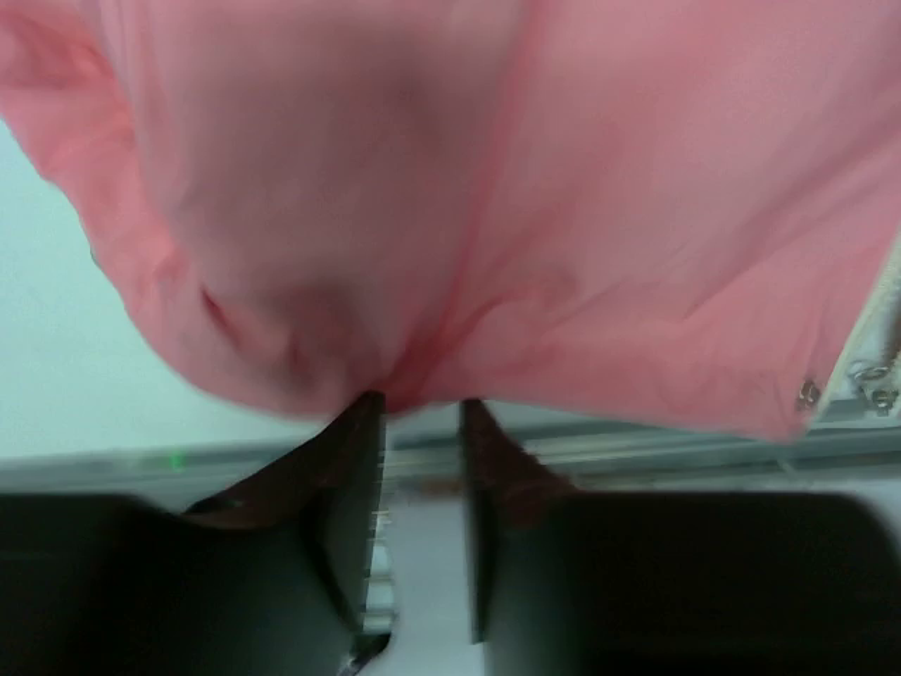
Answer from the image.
Of the gripper's left or right sides in the wrist camera view, which one has the zipper teeth seen at (887, 292)? right
Would turning the camera to the right make the zipper teeth seen at (887, 292) drift toward the edge of the frame? no
Would turning the camera to the right make the white zipper seen at (874, 380) drift toward the edge of the frame? no
